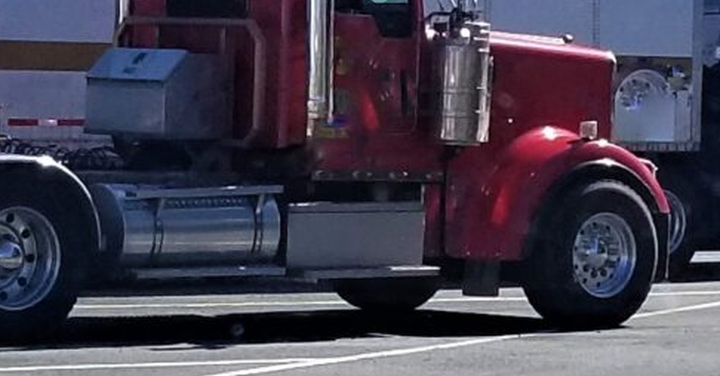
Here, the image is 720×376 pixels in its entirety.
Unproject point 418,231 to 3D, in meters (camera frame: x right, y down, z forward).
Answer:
(0.40, 0.30, 16.02)

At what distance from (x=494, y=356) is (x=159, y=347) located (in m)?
2.10

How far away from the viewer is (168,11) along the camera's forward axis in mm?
16303

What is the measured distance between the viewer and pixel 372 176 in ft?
52.2

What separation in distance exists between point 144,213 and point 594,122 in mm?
3677

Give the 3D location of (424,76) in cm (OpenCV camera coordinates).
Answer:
(45, -77, 1604)

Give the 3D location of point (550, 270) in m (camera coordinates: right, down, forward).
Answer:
(1.33, 0.57, 16.16)

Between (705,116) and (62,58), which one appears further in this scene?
(705,116)

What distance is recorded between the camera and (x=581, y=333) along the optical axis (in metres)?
16.0

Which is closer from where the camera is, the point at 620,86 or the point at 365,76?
the point at 365,76

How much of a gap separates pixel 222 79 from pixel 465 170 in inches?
72.8

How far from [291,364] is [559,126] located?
3819mm

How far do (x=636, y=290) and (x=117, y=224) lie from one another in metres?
3.88

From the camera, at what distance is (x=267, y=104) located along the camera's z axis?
1572 centimetres

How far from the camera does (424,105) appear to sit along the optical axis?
16070mm

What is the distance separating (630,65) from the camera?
66.6 ft

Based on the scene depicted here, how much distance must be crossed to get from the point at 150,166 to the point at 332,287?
109 inches

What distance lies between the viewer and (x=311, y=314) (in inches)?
700

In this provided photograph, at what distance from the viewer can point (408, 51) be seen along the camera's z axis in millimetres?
15966

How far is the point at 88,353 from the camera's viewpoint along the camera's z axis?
14100 millimetres
